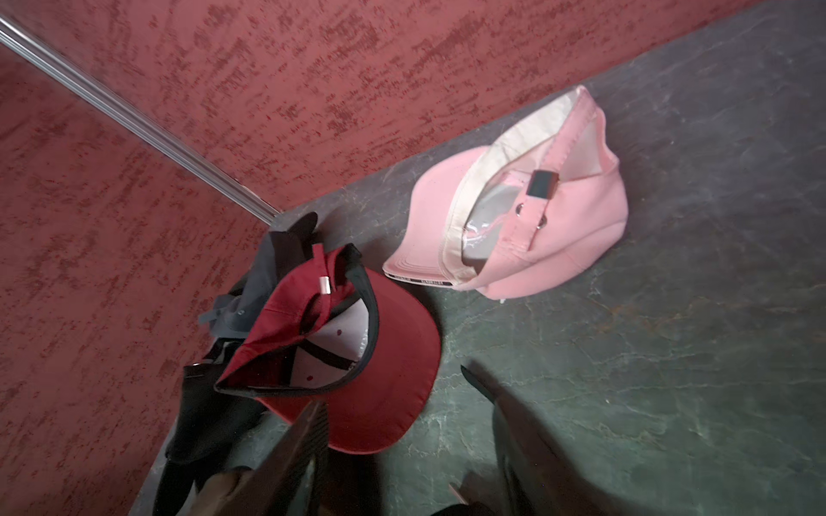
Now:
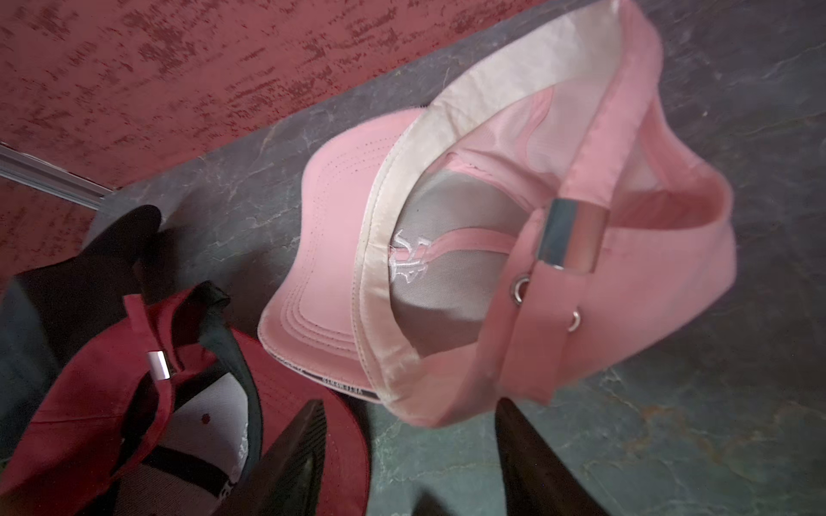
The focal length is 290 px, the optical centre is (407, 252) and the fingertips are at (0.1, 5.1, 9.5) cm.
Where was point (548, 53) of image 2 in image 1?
[559, 113]
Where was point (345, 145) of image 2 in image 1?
[441, 169]
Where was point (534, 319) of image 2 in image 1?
[522, 221]
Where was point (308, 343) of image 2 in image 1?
[411, 271]
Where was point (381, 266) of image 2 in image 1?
[457, 240]
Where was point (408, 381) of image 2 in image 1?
[468, 277]
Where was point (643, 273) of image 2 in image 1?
[573, 199]
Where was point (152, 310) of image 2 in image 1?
[325, 254]
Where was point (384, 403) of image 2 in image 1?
[454, 286]
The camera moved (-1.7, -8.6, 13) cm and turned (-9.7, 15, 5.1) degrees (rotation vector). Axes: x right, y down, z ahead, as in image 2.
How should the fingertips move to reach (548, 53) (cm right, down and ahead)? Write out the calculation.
Same point in image 1: (559, 113)
Lens distortion: small
Without the rotation = (559, 113) rotated by (9.7, -15, -5.1) degrees = (468, 53)
Parallax in x = 468 - 548 = -80 px
Pixels from centre = 468 - 407 = 61 px
Depth = (focal length * move right - pixels from centre * move ahead) / parallax = (290 * (-1.7) - 61 * 13) / (-80) = (-493 - 793) / (-80) = -1286 / (-80) = 16.1 cm
Right of the camera ~ 7.8 cm
Down from the camera ~ -10.3 cm
Offset = (right, down, depth) - fingertips = (7.8, -10.3, 16.1) - (0.1, 5.1, 9.5) = (7.7, -15.4, 6.6) cm
Between the fingers? no
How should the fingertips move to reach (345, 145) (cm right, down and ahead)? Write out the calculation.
Same point in image 1: (441, 169)
Lens distortion: small, but non-square pixels can throw off triangulation
Estimated depth ~ 22.5 cm
Right of the camera ~ -4.9 cm
Down from the camera ~ -7.8 cm
Offset = (right, down, depth) - fingertips = (-4.9, -7.8, 22.5) - (0.1, 5.1, 9.5) = (-5.0, -12.9, 13.0) cm
Between the fingers? no
